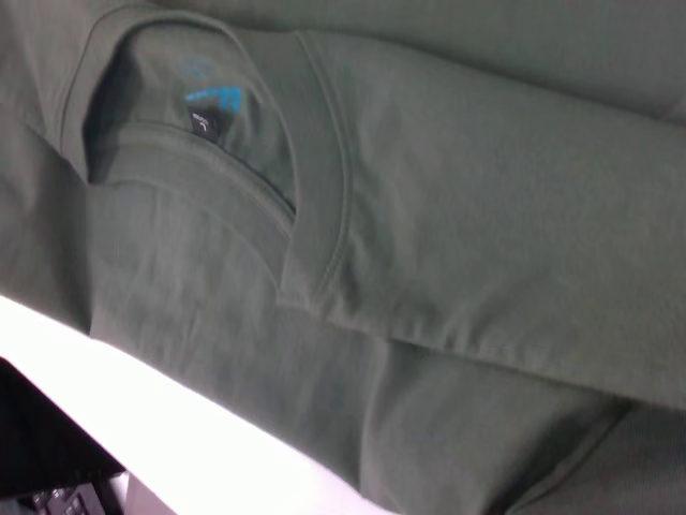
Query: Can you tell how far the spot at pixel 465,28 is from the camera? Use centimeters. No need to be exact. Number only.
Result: 23
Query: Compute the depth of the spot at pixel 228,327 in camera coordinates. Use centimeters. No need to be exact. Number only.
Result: 29
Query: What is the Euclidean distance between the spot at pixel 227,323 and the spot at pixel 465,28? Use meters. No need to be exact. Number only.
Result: 0.16
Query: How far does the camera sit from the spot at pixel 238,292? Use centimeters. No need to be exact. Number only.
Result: 29
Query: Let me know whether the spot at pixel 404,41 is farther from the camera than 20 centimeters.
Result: yes
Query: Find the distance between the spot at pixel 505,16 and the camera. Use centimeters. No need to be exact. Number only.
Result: 22
